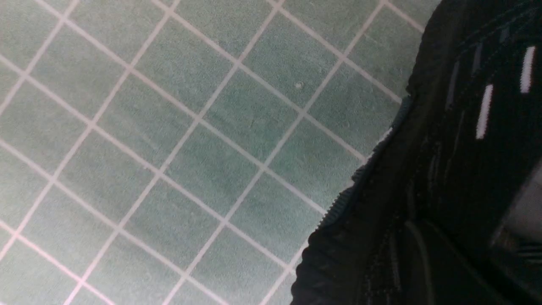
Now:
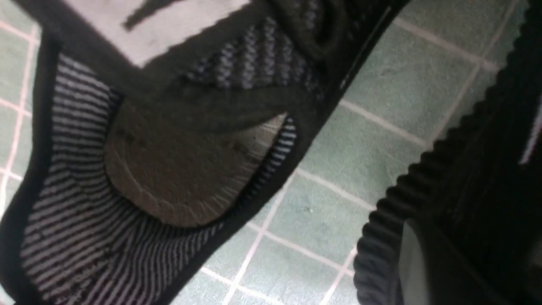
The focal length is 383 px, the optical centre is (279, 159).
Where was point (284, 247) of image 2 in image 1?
out of view
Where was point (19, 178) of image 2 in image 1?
[126, 234]
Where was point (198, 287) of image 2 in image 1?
out of view
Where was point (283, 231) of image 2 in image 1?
out of view
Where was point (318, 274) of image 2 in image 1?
out of view
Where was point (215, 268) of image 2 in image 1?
out of view
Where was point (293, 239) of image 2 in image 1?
out of view
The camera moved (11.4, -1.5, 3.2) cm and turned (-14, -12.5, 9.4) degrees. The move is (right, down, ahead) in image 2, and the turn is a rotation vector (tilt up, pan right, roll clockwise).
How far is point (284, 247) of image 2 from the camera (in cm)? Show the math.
Same point in image 1: out of view, so can't triangulate
Estimated depth ~ 21.0 cm
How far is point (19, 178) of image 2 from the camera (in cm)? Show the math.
Same point in image 1: (126, 234)
Lens distortion: small
With the camera's turn undone = (126, 234) rotated by (14, 12.5, -9.4) degrees = (224, 153)
Disparity in x = 224 - 19 = 205 px
Pixels from centre = 224 - 279 = -55 px
Depth = (focal length * move right - pixels from centre * move ahead) / disparity = (383 * 11.4 - (-55) * 3.2) / 205 = (4366.2 - (-176)) / 205 = 4542.2 / 205 = 22.2 cm
